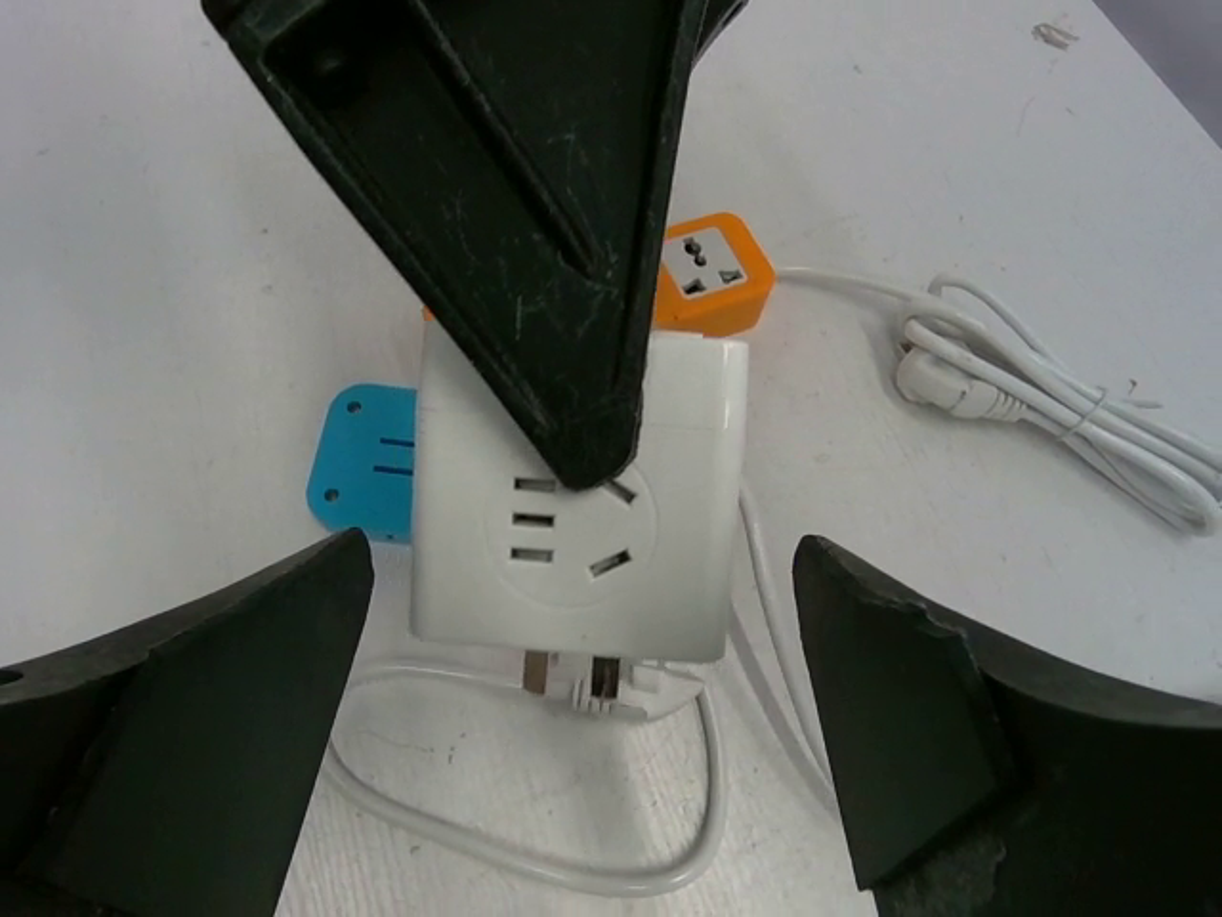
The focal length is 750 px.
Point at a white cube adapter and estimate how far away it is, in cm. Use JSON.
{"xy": [613, 572], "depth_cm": 13.3}
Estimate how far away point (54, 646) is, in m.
0.280
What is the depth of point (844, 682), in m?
0.118
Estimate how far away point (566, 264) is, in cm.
11.7
